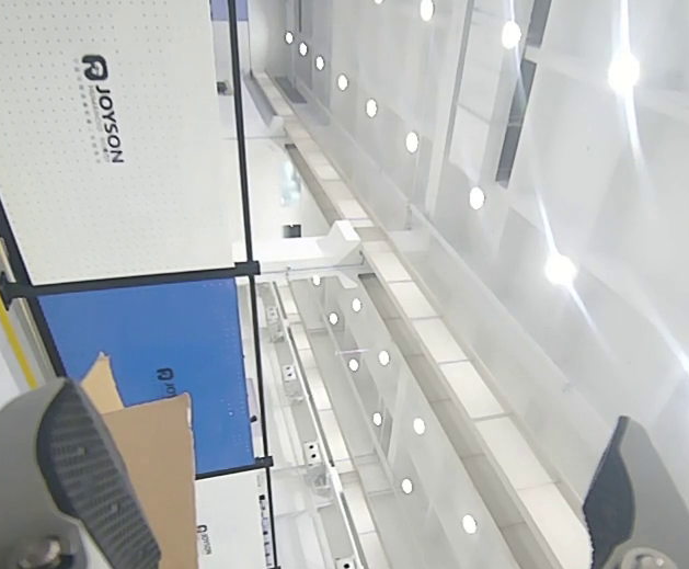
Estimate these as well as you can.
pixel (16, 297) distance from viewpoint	2.50 meters
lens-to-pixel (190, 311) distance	2.80 meters
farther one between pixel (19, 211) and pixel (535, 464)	Pixel (535, 464)
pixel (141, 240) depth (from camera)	2.56 meters
